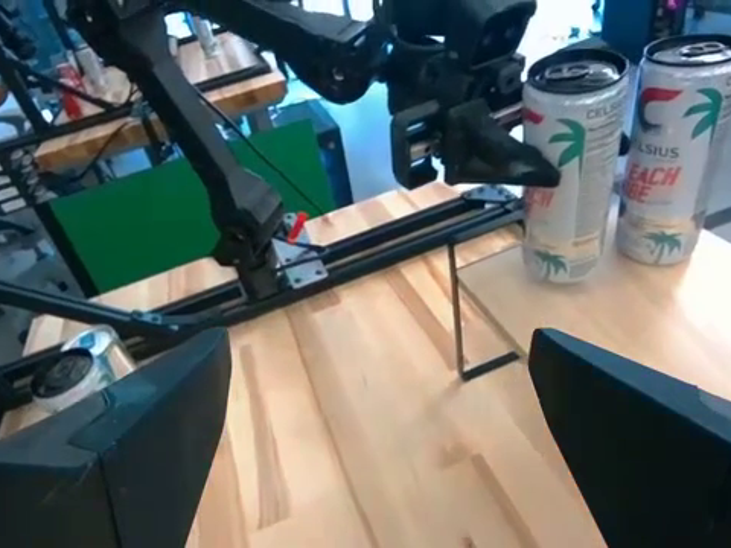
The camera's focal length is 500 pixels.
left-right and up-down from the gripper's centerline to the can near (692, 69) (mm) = right: 195, then up: 66
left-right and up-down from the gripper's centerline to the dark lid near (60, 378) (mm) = left: 251, then down: 173
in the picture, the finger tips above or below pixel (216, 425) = above
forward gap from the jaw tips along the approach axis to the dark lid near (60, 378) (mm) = 261
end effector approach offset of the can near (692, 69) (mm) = 222
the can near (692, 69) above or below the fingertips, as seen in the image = above
